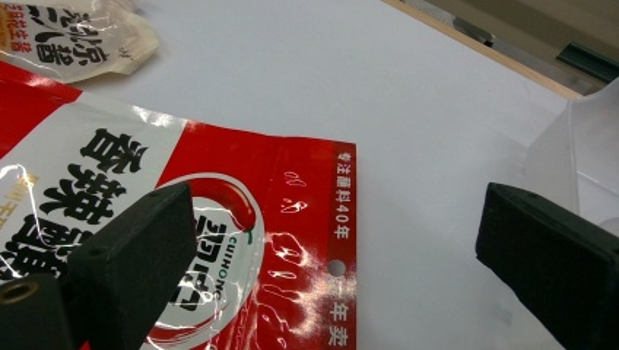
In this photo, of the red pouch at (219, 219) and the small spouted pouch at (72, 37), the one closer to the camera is the red pouch.
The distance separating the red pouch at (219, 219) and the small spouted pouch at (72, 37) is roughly 15.7 cm.
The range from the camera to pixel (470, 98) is 28.7 cm.
